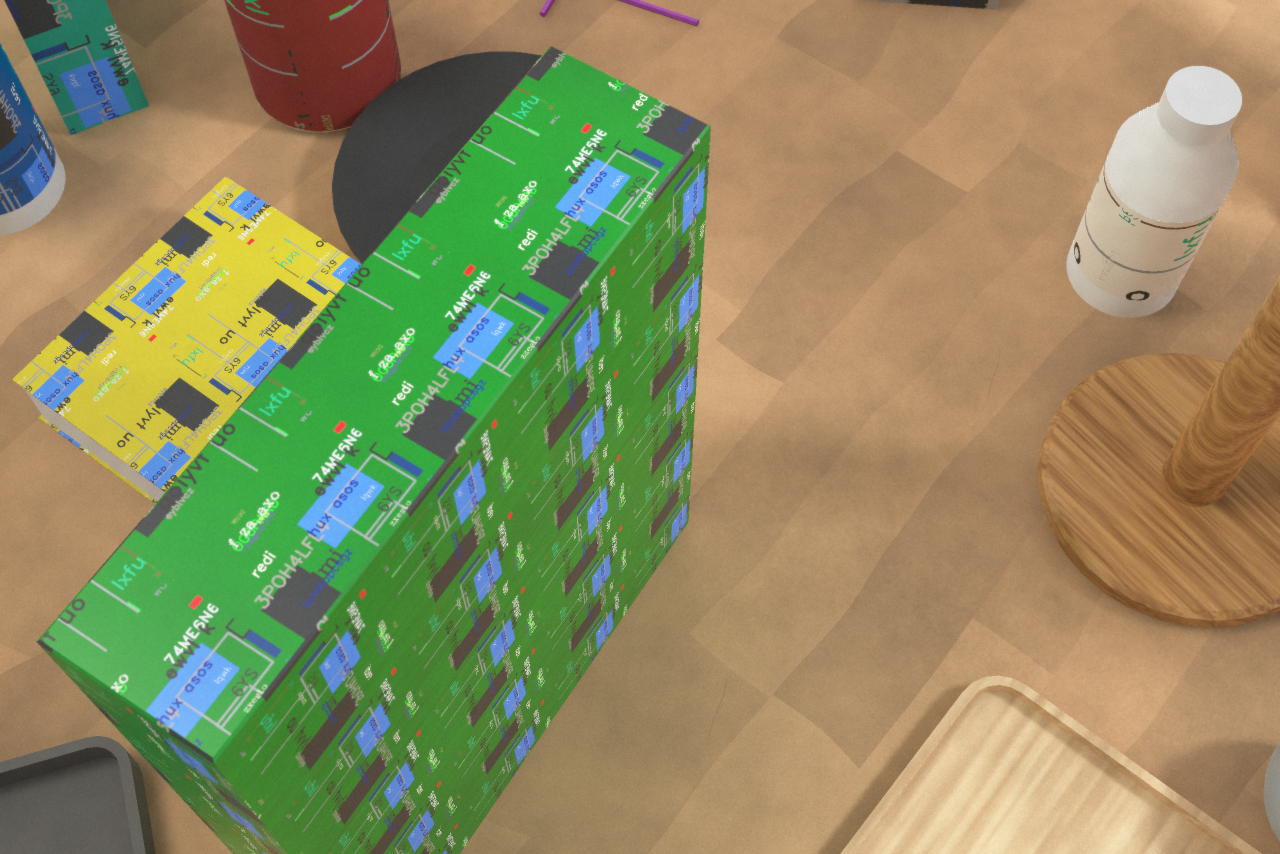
Depth estimate for the box located at (x=425, y=495), please. Answer: approx. 41.1 centimetres
Work out how far the bottle located at (x=1157, y=196) is from the box located at (x=425, y=495). Answer: approx. 39.1 centimetres
Which has the larger depth value, the bottle located at (x=1157, y=196) or the spot at (x=60, y=131)? Answer: the spot at (x=60, y=131)
If you measured straight from the spot at (x=682, y=810) to the spot at (x=353, y=204) with a ruler, what would you get? Answer: approx. 32.0 centimetres
Is the spot at (x=682, y=810) nearer the camera than the spot at (x=463, y=116) is? Answer: yes
depth check: the spot at (x=900, y=782) vs the spot at (x=353, y=204), which is farther Answer: the spot at (x=353, y=204)
i need the depth for the spot at (x=386, y=18) Answer: approx. 77.1 centimetres
I'd like the distance from the camera to the spot at (x=753, y=526). Answer: approx. 70.2 centimetres
